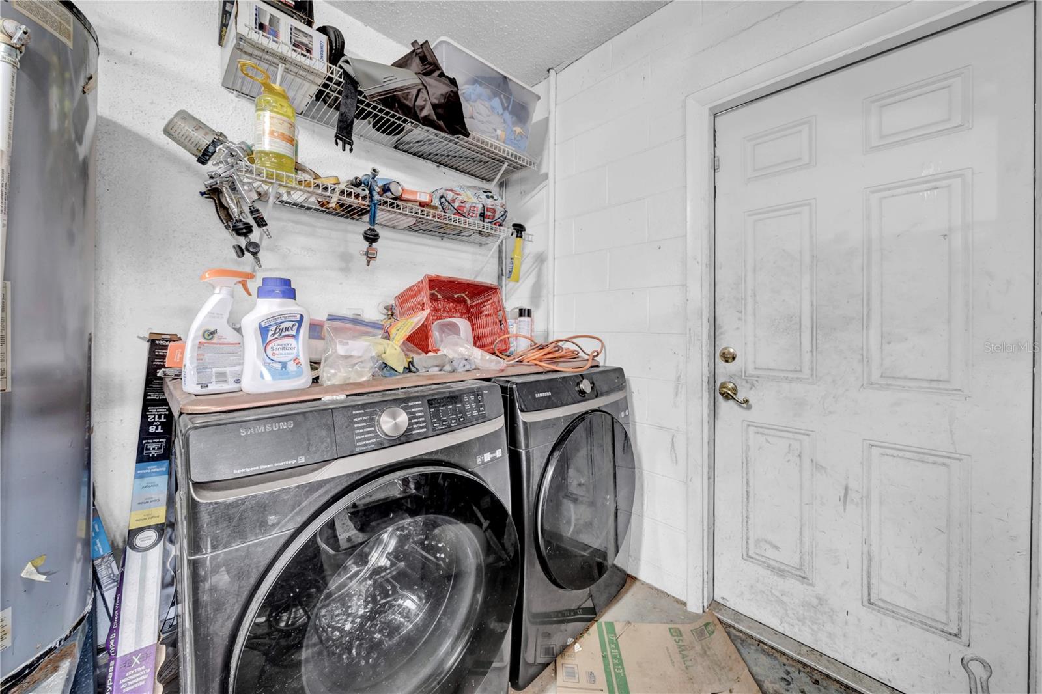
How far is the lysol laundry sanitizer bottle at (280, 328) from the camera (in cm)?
86.6
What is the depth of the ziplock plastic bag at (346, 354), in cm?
106.8
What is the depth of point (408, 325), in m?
1.35
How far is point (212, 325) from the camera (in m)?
0.89
